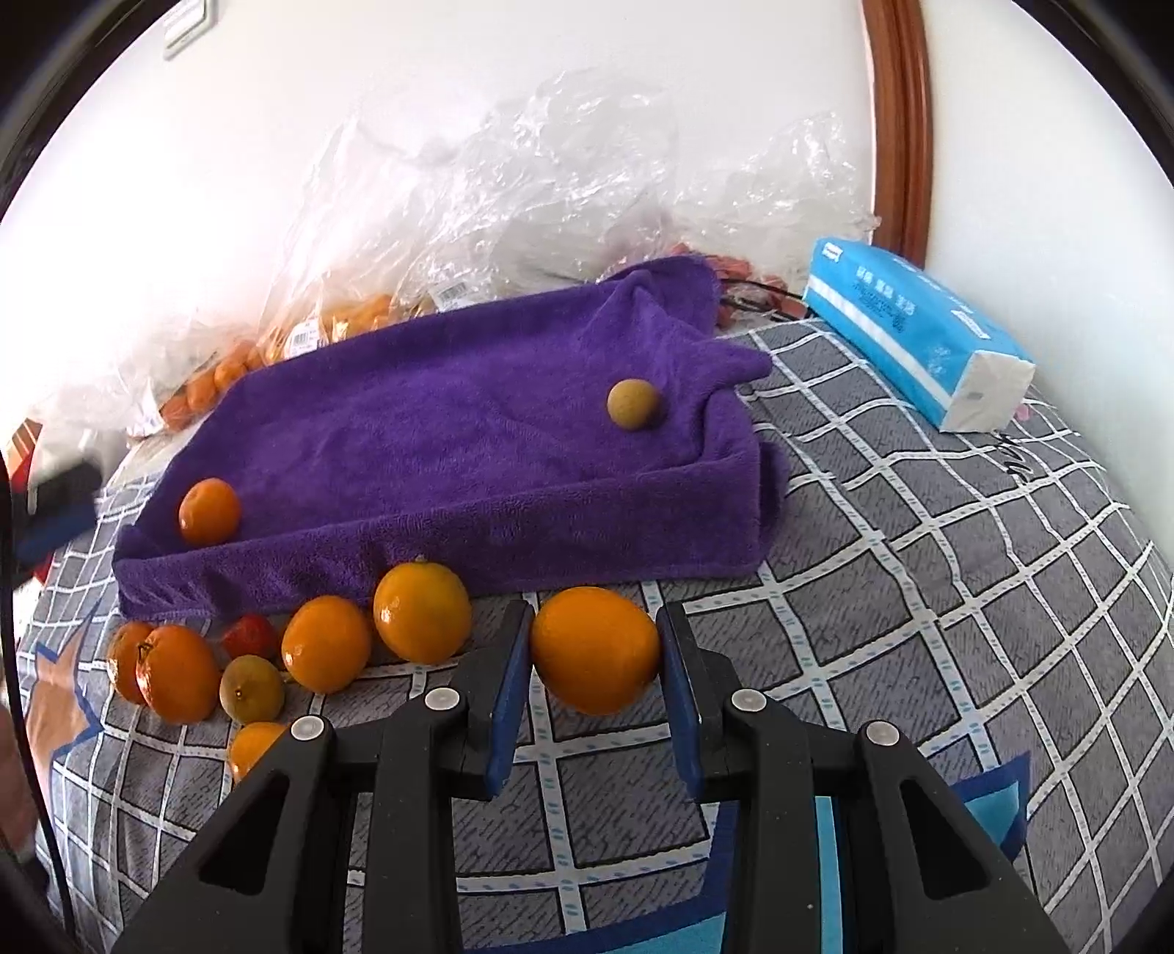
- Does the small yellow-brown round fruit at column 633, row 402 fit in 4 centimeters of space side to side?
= yes
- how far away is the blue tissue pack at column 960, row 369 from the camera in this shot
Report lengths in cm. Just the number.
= 16.4
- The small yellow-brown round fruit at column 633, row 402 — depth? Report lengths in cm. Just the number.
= 20.6
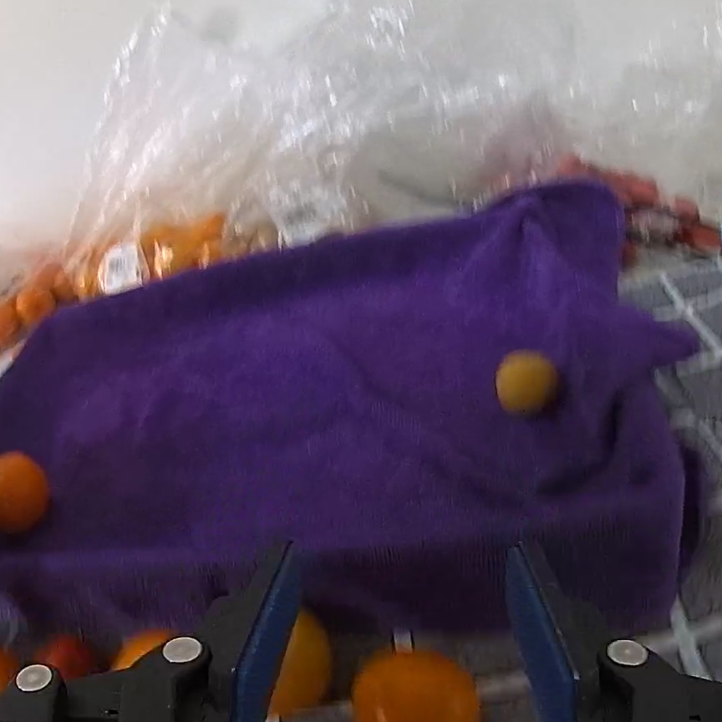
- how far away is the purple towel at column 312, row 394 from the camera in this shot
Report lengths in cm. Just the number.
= 22.9
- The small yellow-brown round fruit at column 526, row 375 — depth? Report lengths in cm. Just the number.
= 19.0
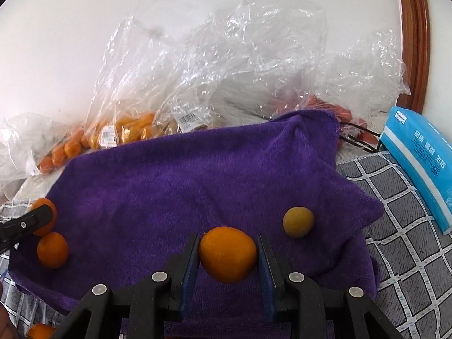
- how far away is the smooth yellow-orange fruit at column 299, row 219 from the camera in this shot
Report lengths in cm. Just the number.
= 14.2
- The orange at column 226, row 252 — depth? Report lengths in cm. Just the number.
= 9.8
